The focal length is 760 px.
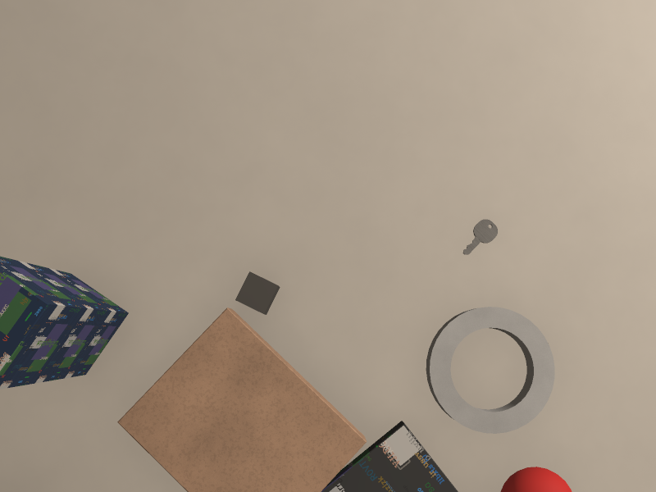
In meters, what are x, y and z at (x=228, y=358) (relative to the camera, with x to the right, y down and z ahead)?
(-0.089, 0.101, 0.676)

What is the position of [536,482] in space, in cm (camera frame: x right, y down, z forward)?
(18.0, 20.4, 65.3)

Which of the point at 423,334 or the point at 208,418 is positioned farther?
the point at 423,334

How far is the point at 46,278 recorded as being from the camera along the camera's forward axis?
602 millimetres

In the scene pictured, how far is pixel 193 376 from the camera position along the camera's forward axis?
0.674m

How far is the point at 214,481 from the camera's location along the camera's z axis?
0.663 m

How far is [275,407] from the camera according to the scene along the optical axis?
0.671m

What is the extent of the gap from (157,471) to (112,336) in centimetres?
13.2

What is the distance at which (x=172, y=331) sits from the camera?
71.7 cm

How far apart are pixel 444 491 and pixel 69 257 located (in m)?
0.411

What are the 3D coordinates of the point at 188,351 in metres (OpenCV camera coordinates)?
(-0.125, 0.094, 0.676)

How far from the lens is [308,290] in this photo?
2.369 feet

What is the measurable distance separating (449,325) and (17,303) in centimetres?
37.2

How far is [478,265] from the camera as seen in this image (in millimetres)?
726

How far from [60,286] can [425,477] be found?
1.166ft

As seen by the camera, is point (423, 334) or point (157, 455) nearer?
point (157, 455)

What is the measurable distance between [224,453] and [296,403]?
0.250 feet

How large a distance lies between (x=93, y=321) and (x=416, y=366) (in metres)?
0.295

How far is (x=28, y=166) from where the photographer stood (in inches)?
28.92

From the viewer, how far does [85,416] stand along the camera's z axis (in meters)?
0.707

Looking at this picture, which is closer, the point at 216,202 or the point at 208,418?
the point at 208,418
